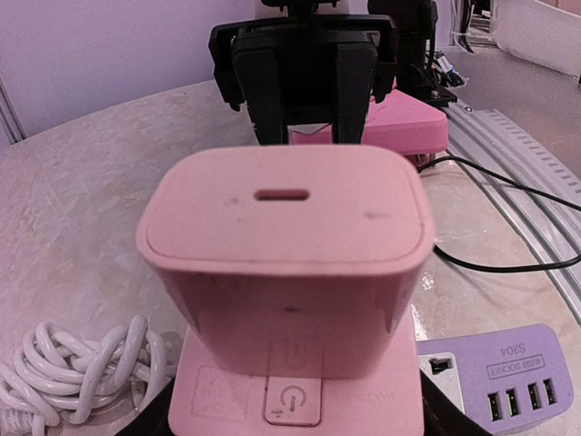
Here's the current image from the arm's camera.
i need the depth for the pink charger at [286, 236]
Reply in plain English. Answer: About 1.7 inches.
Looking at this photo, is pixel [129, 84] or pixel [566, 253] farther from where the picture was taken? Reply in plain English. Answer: It's pixel [129, 84].
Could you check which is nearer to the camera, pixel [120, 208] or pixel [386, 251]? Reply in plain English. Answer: Pixel [386, 251], it seems.
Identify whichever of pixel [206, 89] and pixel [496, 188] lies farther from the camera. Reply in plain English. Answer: That would be pixel [206, 89].
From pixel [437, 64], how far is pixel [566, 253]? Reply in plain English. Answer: Around 15.0 inches.
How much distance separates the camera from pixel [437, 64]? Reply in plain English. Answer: Roughly 17.4 inches.
